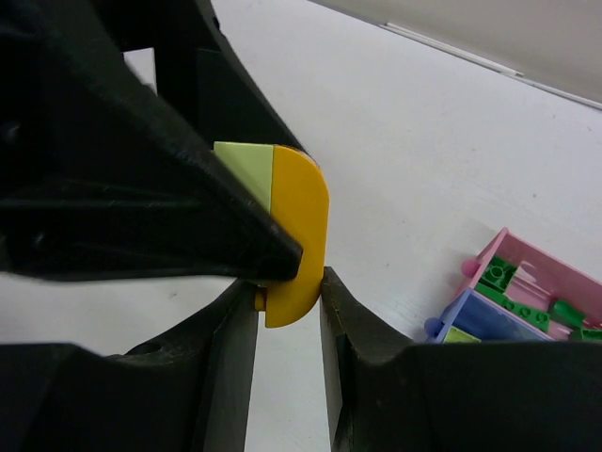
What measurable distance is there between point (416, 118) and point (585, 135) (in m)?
0.218

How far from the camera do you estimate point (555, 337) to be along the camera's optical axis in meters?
0.374

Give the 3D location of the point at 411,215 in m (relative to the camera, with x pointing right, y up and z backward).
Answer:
(0.131, 0.016, -0.450)

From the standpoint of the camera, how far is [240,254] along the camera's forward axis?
0.374 ft

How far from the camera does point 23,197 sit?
9.6cm

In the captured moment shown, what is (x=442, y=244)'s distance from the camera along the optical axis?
0.431 m

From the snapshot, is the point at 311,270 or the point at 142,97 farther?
the point at 311,270

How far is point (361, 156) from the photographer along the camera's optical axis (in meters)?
0.491

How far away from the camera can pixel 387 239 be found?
438 millimetres

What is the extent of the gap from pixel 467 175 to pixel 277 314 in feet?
1.348

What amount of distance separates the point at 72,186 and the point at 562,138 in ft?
1.847

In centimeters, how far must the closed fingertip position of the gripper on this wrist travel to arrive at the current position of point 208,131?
6.9

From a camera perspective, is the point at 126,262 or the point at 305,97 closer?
the point at 126,262

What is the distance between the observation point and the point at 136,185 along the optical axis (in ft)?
0.339

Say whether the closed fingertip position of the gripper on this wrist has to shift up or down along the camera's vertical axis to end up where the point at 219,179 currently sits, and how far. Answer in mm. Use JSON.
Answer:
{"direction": "up", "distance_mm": 33}

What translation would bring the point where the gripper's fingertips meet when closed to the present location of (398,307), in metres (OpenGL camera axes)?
(0.109, -0.066, -0.255)

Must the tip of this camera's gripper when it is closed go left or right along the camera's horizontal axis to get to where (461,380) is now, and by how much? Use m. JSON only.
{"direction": "right", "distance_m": 0.019}

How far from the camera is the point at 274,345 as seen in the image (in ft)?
1.304

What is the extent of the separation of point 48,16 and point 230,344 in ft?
0.256

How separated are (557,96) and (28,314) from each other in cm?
73.9

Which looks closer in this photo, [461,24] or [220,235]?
[220,235]

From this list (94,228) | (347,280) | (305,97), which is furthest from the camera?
(305,97)

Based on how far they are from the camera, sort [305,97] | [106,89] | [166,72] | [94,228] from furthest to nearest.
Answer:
[305,97], [166,72], [94,228], [106,89]

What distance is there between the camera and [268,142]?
15.9 centimetres

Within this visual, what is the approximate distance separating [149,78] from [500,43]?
1.740ft

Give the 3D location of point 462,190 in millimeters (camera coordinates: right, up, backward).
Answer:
(197, 47, -458)

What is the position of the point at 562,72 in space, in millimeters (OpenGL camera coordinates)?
(363, 219, -514)
